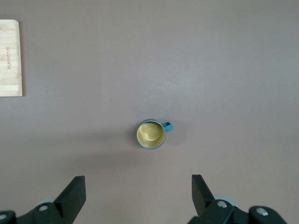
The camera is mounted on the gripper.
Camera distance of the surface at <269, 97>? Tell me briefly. Somewhere near 59.6cm.
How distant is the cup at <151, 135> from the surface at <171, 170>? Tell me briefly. About 13.9cm.
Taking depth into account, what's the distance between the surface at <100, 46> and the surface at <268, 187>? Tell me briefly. Roughly 73.5cm in a straight line.
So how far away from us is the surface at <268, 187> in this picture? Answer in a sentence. The depth is 61.1cm.
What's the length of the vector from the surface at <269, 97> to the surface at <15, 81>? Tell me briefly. Estimated: 82.9cm.
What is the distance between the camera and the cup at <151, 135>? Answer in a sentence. I'd estimate 59.3cm.
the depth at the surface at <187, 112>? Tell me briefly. 59.6cm or so.
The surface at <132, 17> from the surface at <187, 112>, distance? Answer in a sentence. I get 35.5cm.
